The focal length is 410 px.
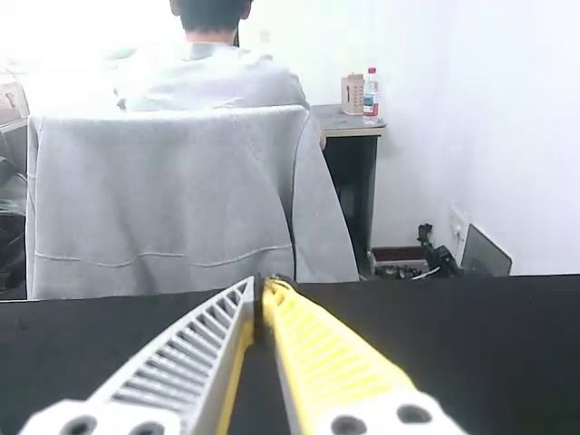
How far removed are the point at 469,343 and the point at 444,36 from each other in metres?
1.578

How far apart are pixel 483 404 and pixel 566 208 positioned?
95.0 cm

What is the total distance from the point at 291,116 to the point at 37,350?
0.487 metres

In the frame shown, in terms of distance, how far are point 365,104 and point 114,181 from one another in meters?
1.524

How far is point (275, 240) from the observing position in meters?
0.739

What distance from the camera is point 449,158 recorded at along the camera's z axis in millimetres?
1763

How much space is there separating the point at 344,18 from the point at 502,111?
853mm

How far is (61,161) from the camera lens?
2.088 ft

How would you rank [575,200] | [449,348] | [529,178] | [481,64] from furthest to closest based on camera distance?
[481,64]
[529,178]
[575,200]
[449,348]

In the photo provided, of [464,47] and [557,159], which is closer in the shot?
[557,159]

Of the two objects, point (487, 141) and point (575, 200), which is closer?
point (575, 200)

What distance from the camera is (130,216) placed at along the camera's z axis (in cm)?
68.6

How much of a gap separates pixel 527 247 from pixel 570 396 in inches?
41.00

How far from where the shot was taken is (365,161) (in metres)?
2.103

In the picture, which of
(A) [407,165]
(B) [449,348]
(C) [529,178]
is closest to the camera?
(B) [449,348]

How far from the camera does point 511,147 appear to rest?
1.342 m

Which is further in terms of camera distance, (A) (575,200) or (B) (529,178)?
(B) (529,178)

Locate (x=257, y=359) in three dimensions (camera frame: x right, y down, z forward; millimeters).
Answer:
(-25, 166, 467)

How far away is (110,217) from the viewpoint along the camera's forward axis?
2.206ft

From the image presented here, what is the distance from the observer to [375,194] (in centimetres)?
210.4

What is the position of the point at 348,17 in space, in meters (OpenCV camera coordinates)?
(0.306, -0.872, 1.856)

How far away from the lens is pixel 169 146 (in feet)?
2.139

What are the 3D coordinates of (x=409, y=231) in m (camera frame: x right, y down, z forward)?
(0.669, 0.100, 2.142)
